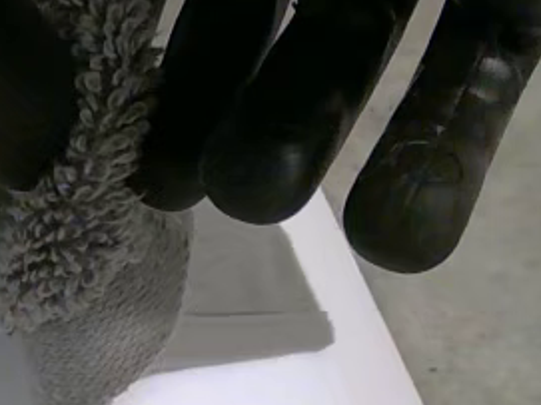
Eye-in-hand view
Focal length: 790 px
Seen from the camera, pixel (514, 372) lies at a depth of 597 millimeters.
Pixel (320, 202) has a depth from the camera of 613 millimeters.
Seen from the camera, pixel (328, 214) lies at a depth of 617 millimeters.
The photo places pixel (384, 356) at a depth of 578 millimeters.
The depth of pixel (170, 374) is 295 millimeters.
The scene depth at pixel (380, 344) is 587 millimeters.
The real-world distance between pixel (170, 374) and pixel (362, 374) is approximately 242 millimeters.
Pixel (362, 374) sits 513 millimeters from the camera.
